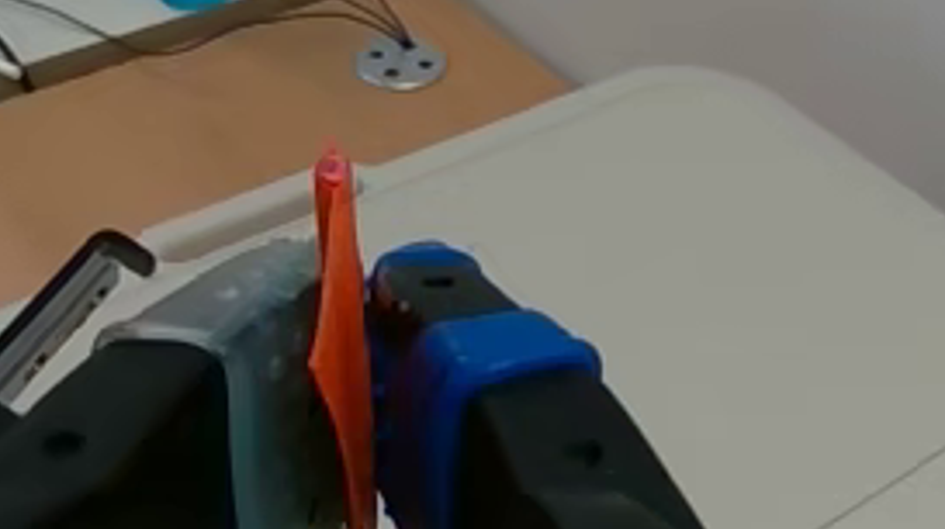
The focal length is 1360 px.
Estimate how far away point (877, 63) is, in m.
0.81
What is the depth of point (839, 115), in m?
0.85
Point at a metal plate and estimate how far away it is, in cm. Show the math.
Pixel: (399, 67)
Opposite edges: (358, 65), (444, 65)
Apparent size = 444 - 358 = 86 px
Actual size ≈ 6.9 cm
Depth = focal length * actual size / apparent size = 1360 * 6.9 / 86 = 109.1 cm
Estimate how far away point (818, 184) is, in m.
0.65
